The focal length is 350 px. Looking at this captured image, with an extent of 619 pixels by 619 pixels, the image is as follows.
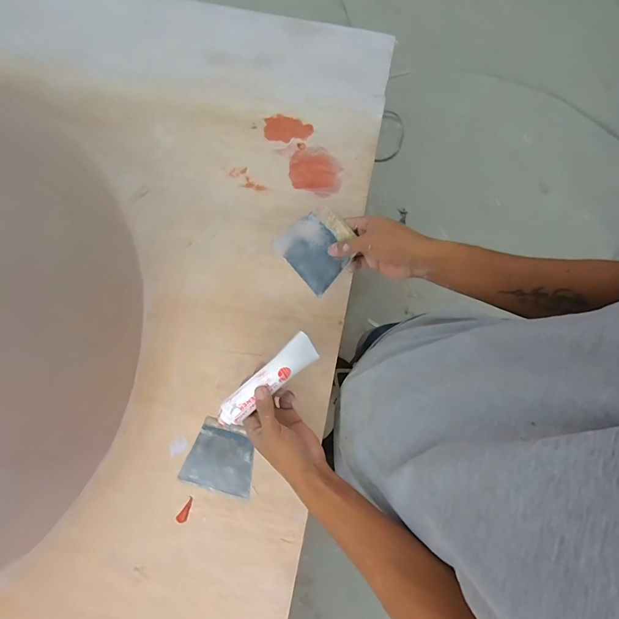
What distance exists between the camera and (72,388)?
516 millimetres

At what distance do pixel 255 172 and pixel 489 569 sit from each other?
61.4cm

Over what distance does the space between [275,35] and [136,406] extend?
2.335ft

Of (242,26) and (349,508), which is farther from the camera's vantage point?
(242,26)

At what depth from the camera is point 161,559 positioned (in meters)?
0.515

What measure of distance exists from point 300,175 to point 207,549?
621 millimetres

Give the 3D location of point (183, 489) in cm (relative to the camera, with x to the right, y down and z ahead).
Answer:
(-19.1, 27.4, 53.1)

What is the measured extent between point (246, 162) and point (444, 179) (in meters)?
1.194

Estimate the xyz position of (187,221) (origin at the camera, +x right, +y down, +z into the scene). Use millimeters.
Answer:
(-213, -154, 609)

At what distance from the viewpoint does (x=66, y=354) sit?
0.528 metres

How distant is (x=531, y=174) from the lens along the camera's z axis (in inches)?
58.64

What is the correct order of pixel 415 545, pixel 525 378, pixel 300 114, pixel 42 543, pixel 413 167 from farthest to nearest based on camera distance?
pixel 413 167
pixel 300 114
pixel 42 543
pixel 415 545
pixel 525 378

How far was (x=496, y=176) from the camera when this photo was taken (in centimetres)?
150.1

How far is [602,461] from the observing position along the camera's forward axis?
0.176 meters

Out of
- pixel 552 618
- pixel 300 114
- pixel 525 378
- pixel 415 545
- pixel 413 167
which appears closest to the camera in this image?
pixel 552 618

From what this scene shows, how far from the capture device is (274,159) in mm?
633

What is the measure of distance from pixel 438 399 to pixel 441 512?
9.5 centimetres

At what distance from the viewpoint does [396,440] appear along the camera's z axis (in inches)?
14.68

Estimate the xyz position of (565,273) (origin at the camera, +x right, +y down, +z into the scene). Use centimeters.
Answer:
(28.8, -4.0, 39.4)

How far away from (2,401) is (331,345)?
0.455 metres

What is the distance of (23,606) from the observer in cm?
49.2

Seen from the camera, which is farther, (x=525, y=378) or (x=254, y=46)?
(x=254, y=46)

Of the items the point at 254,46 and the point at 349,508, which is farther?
the point at 254,46
